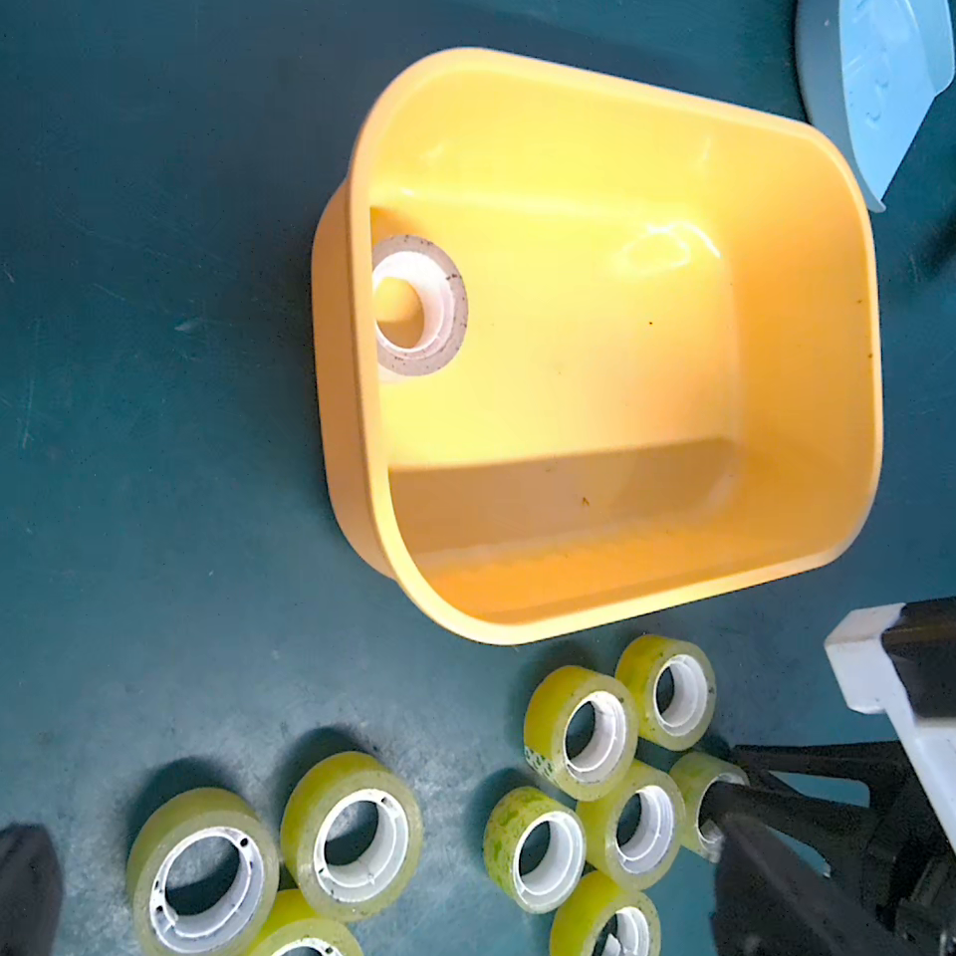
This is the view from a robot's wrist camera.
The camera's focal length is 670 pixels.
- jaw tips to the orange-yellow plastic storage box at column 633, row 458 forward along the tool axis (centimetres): 20.7
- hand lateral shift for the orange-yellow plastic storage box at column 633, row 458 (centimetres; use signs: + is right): 11.2
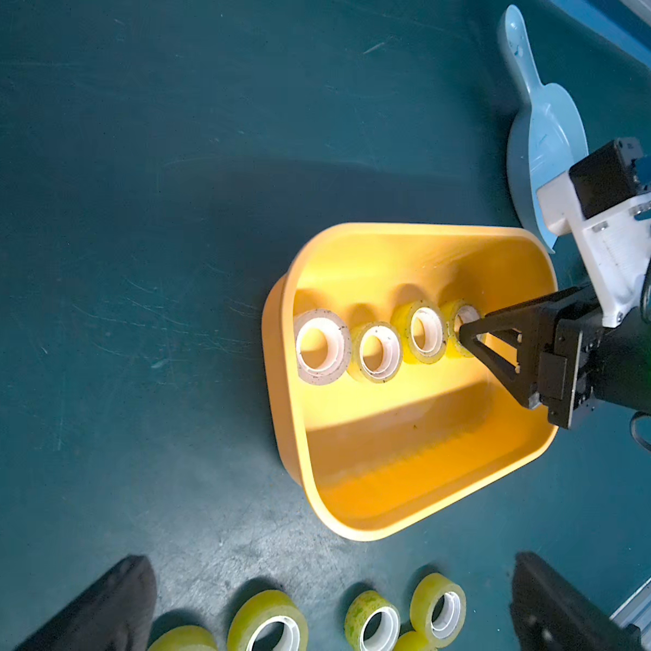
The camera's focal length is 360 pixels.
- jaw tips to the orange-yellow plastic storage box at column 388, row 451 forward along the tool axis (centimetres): 15.7
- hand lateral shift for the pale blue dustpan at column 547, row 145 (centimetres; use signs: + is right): 21.8
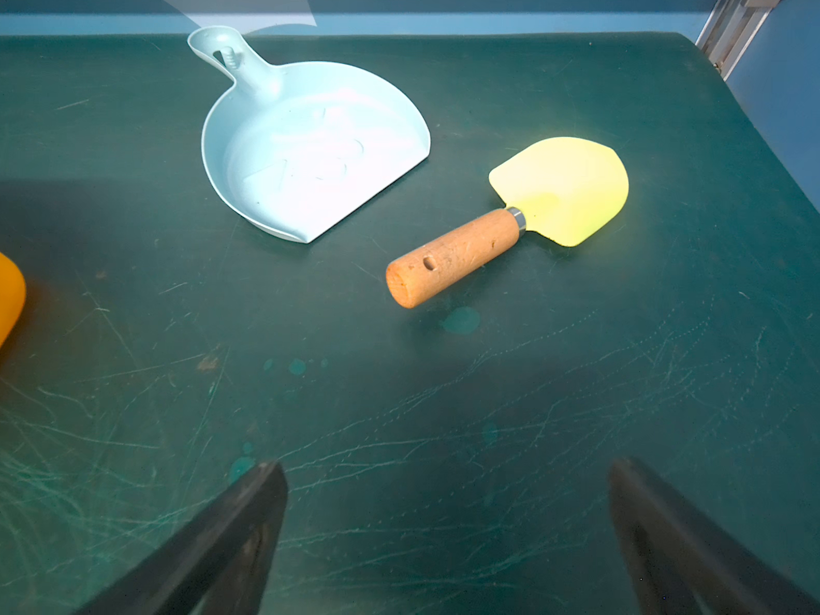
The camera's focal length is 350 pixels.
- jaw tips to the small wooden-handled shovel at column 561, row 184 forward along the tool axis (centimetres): 18.9
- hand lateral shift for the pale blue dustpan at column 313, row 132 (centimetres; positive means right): -9.5
